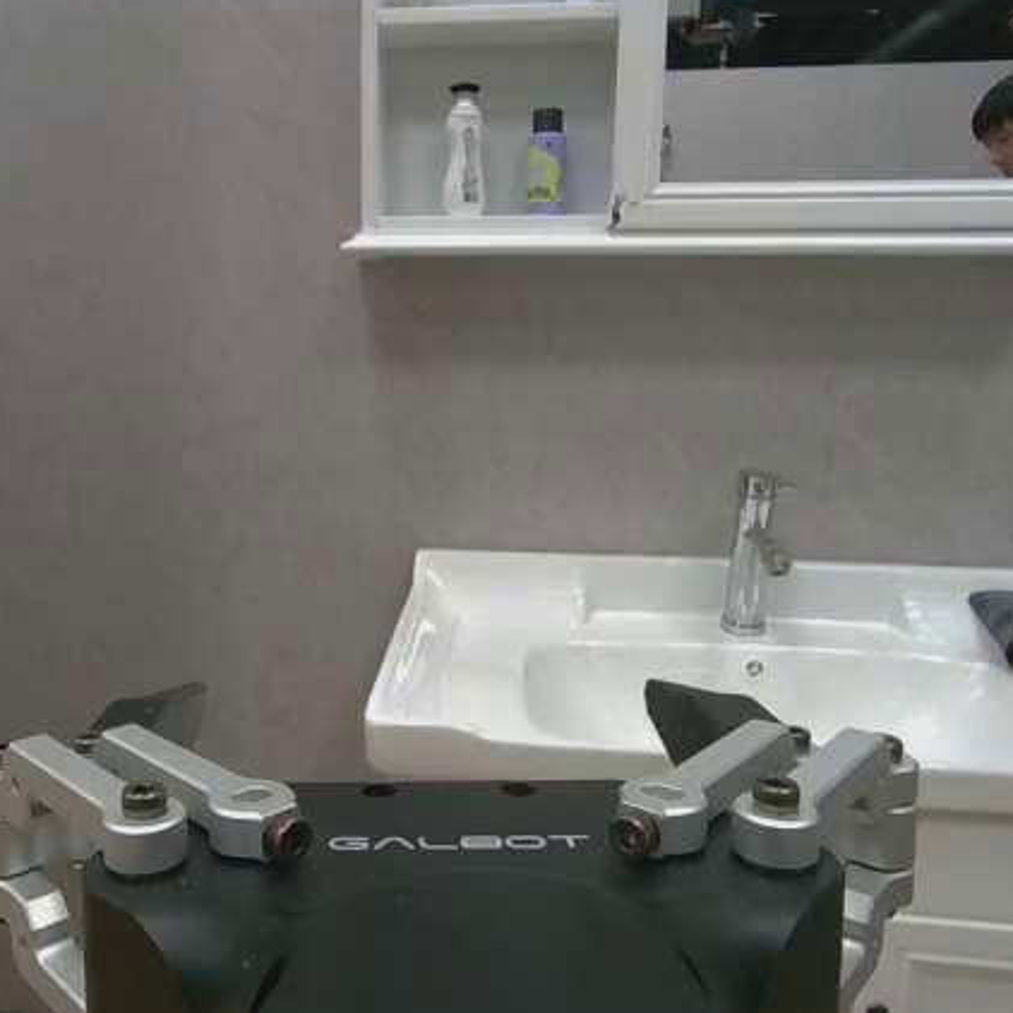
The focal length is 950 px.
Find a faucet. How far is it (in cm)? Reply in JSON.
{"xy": [762, 555], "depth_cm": 99.8}
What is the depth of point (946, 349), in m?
1.094
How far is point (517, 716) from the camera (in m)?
0.854
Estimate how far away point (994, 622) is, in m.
1.036
